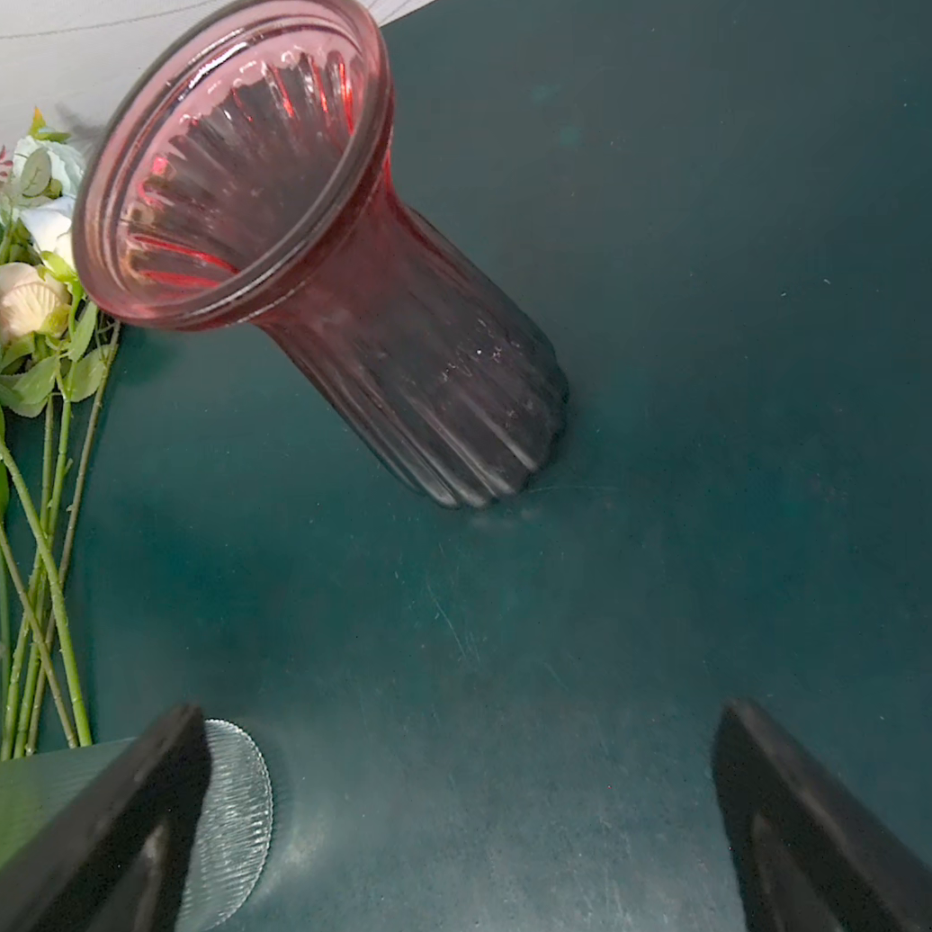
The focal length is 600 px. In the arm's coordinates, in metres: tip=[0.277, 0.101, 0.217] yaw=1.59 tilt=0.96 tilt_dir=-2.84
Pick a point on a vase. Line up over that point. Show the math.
Vase: at (242, 212)
Spot straight below the gripper: (627, 719)
Error right in the picture ≈ -0.084 m
Error up in the picture ≈ 0.145 m
Picture right, in the arm's axes = (cos(yaw), sin(yaw)) = (cos(1.59), sin(1.59)) = (-0.019, 1.000)
Picture up, in the arm's axes = (-sin(yaw), cos(yaw)) = (-1.000, -0.019)
Move = error right × picture right + error up × picture up = -0.084 × (-0.019, 1.000) + 0.145 × (-1.000, -0.019) = (-0.143, -0.087) m
Goal = tip + move = (0.277, 0.101) + (-0.143, -0.087) = (0.134, 0.014) m
Length of the move = √((-0.143)² + (-0.087)²) = 0.167 m
Lined up before moving (within 0.02 m)? 0.167 ≥ 0.02, so no
